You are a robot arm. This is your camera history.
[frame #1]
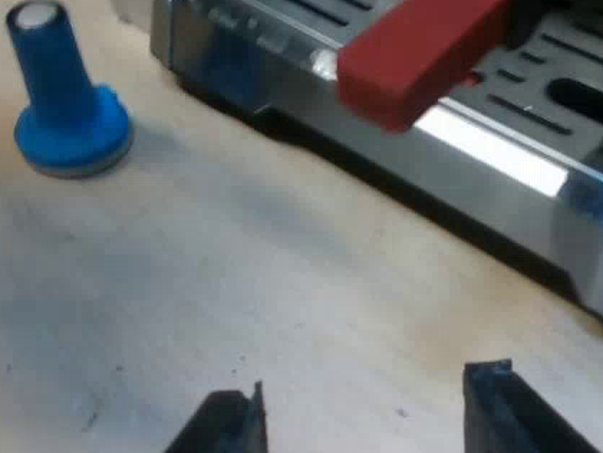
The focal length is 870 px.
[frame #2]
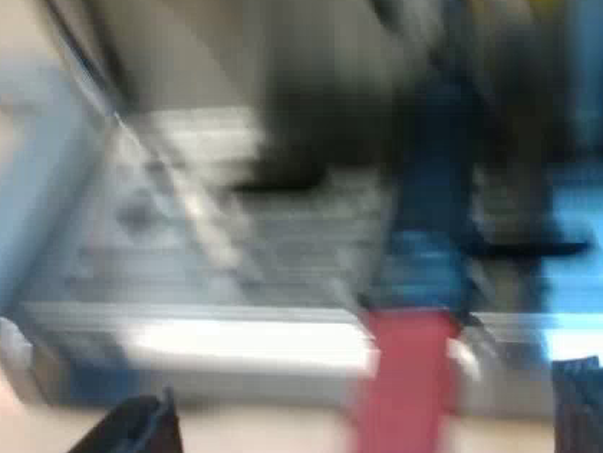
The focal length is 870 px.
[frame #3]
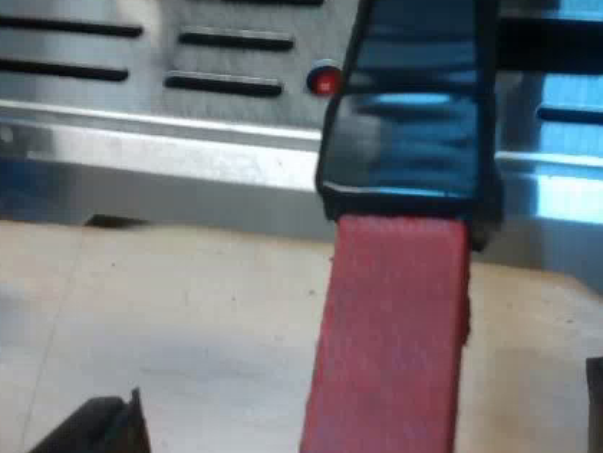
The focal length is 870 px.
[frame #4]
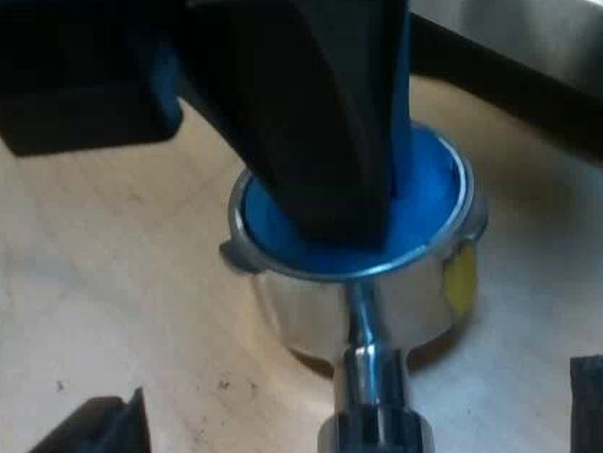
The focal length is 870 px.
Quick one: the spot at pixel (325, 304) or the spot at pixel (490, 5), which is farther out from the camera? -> spot at pixel (490, 5)
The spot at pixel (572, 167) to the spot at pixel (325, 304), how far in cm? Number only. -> 11.4
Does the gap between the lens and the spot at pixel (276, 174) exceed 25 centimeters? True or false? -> false
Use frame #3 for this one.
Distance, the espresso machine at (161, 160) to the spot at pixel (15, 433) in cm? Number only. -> 11.0
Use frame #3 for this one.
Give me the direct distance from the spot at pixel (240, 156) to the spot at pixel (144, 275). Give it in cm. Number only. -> 7.6
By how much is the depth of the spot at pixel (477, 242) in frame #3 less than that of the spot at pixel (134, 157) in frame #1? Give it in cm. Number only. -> 28.0
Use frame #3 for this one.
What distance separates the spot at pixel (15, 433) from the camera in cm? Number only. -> 29.9
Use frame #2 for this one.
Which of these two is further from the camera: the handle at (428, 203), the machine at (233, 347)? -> machine
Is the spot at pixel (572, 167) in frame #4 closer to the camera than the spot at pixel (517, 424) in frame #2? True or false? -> true
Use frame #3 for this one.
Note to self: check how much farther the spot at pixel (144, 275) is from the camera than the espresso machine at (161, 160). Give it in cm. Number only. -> 4.7
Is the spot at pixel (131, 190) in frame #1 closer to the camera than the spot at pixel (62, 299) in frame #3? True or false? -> false
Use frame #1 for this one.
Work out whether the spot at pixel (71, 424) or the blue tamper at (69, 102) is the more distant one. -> blue tamper at (69, 102)
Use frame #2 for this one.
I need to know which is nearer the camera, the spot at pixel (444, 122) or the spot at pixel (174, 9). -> spot at pixel (444, 122)
